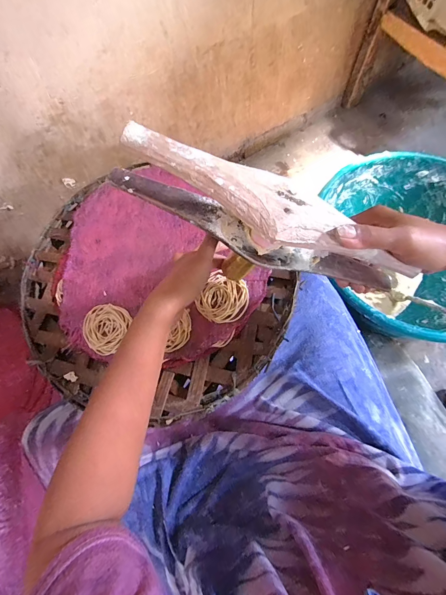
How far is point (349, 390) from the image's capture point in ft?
1.547

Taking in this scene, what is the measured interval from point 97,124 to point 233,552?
0.727 meters

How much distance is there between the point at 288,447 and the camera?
0.442 metres

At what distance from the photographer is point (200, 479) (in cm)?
44.6

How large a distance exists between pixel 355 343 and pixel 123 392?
15.01 inches

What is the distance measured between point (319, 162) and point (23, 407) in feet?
3.293

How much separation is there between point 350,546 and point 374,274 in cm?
26.6

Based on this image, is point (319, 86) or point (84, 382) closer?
point (84, 382)

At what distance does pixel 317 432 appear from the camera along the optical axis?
17.70 inches

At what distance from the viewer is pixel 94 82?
562mm

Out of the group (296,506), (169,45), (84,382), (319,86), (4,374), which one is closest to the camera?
(296,506)

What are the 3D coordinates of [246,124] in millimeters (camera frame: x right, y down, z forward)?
(66, -472, 845)

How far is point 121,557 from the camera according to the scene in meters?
0.232

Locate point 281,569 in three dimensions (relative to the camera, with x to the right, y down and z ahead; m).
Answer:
(0.049, 0.228, 0.259)

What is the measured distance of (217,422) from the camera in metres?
0.502

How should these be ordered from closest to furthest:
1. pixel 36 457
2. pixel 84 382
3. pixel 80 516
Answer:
pixel 80 516 < pixel 84 382 < pixel 36 457

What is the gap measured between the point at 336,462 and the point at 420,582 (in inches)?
6.91

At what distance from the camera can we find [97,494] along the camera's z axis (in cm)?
27.3

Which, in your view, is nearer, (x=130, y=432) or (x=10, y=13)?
(x=130, y=432)

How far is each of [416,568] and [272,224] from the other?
0.291m

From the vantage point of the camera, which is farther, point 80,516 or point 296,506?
point 296,506

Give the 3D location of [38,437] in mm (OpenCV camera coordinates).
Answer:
(-290, 220, 486)

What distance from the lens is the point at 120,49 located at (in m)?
0.548
